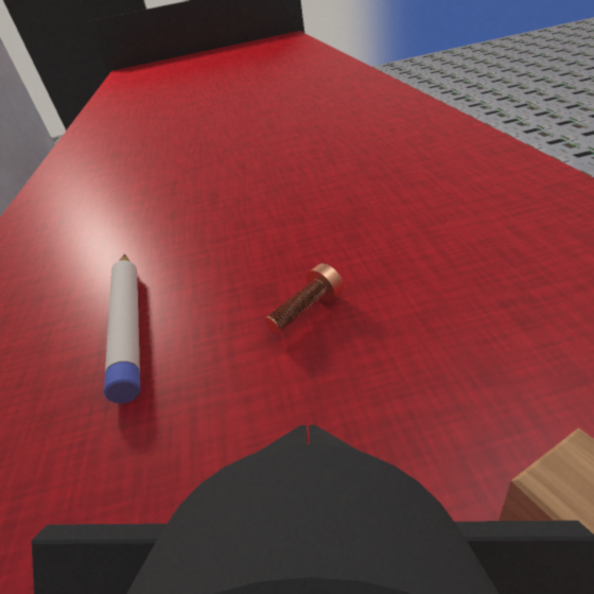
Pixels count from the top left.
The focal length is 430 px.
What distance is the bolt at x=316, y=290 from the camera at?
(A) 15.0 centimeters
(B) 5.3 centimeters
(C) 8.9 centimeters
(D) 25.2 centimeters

D

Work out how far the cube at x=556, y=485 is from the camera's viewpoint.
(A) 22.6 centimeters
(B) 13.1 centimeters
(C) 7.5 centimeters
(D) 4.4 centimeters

B

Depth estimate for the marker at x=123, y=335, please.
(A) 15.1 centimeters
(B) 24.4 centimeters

B

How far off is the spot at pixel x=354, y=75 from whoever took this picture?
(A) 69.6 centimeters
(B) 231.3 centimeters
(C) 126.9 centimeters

A

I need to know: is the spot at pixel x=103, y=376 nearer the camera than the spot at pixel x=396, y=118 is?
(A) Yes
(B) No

A

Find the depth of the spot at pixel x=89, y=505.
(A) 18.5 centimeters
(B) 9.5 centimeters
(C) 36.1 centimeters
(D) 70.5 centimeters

A

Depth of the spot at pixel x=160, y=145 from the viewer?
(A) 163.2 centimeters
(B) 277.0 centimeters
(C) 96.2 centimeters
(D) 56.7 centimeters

D

